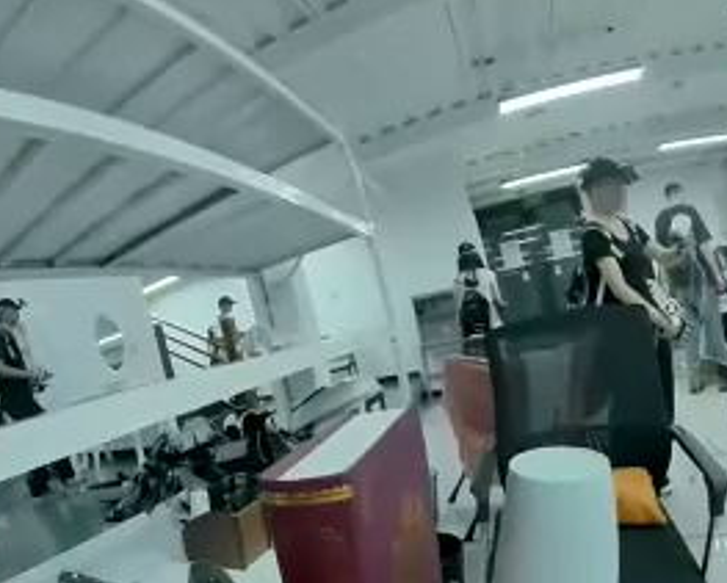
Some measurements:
What distance is the maroon book at (369, 534) from the camera at in centimeters? No need to be exact. Spell it out.
Seventeen centimetres
Depth of the spot at (123, 581) from the viewer in centimeters? No need to be exact. Spell it out.
Fifty-seven centimetres
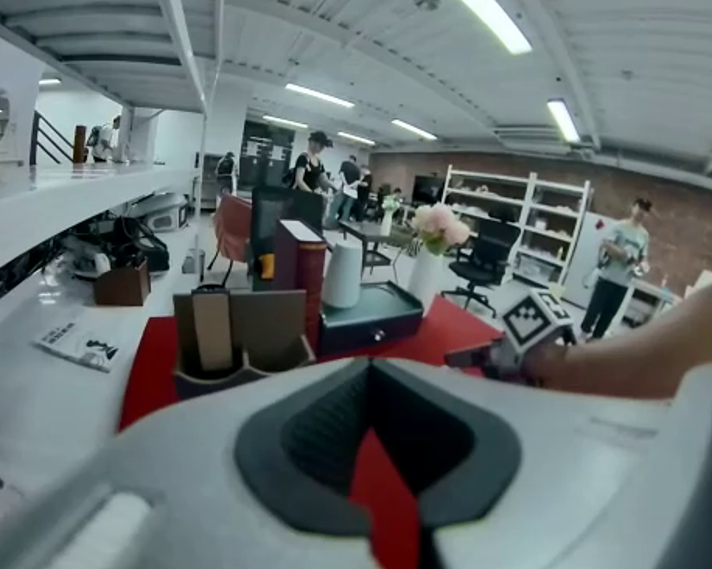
What distance is the spot at (375, 229) from the camera at in centimeters? No need to be exact. Spell it out.
Two hundred thirty-one centimetres
Depth of the holder at (243, 336) from the viewer in centimeters? No need to be exact. Spell it out.
Twenty-eight centimetres
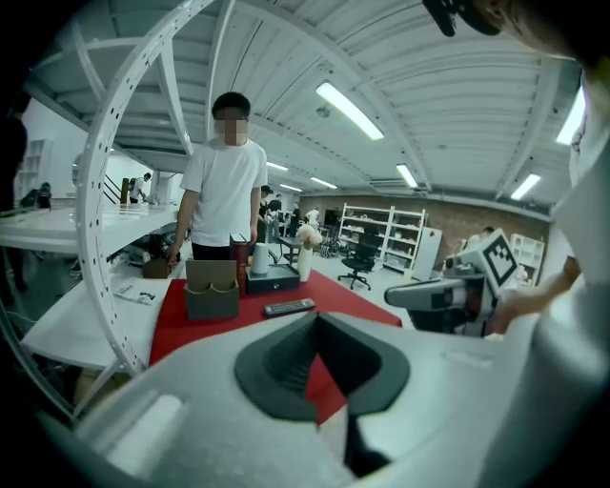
What distance is the spot at (318, 369) from the camera at in centimeters? No need to be exact. Spell it out.
Twenty-eight centimetres
Depth of the remote at (288, 308) from the viewer in centimeters? No need to be exact. Spell it out.
Forty-eight centimetres
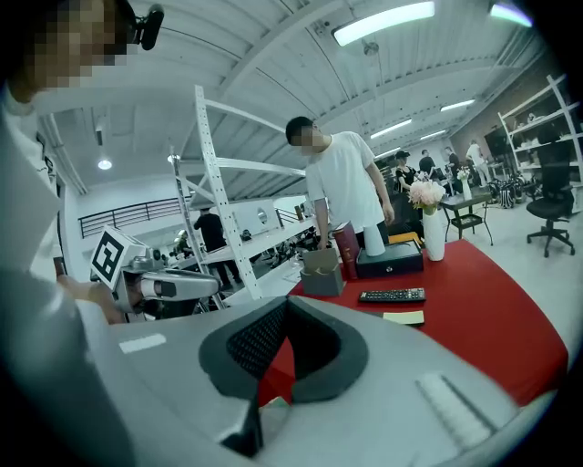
What distance is the remote at (392, 295) from the camera at in centimeters? No need to be exact. Spell it out.
Thirty-two centimetres
Depth of the spot at (306, 101) from the viewer in centimeters? No need to be exact. Spell it out.
One hundred eighty-six centimetres
